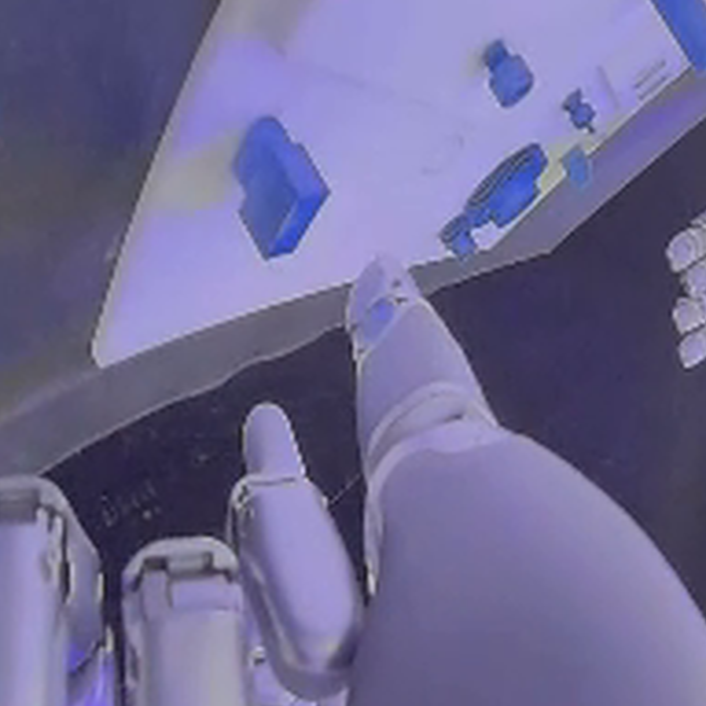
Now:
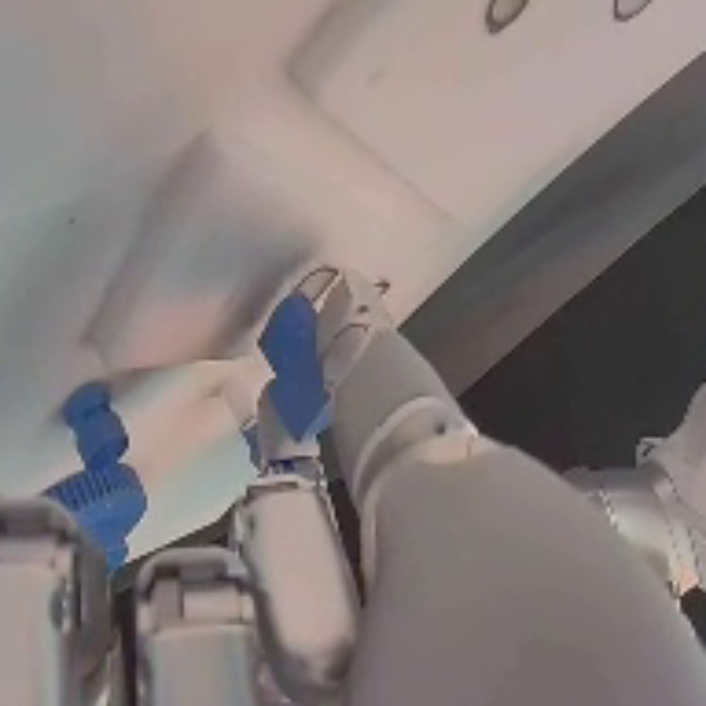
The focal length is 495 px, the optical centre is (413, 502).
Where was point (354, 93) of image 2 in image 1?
out of view
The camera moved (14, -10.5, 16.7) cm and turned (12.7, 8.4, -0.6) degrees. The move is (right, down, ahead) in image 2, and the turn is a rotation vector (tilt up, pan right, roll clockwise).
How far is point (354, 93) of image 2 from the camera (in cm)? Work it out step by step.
In image 1: out of view, so can't triangulate
Depth ~ 8.4 cm
